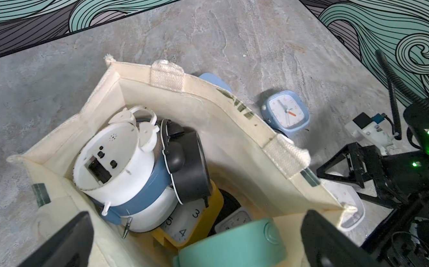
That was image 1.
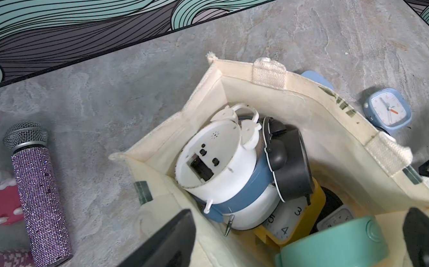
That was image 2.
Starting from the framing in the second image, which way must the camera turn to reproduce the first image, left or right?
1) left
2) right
2
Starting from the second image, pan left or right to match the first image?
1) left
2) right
2
